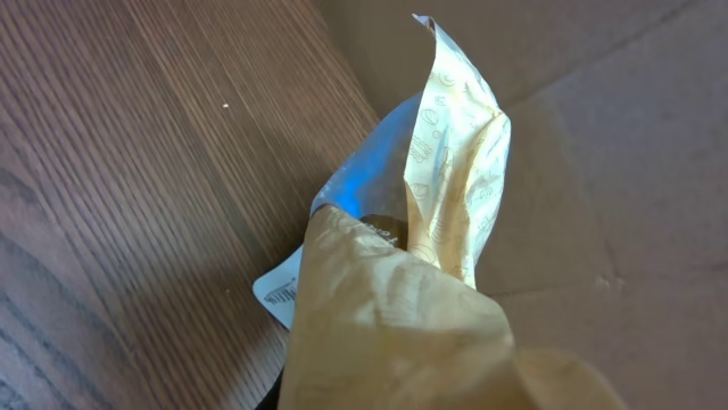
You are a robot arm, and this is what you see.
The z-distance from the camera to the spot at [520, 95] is 25.7 centimeters.
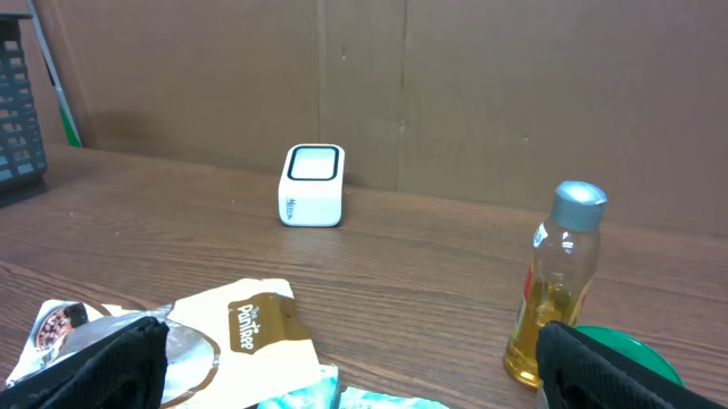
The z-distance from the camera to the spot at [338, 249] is 48.0 centimeters.
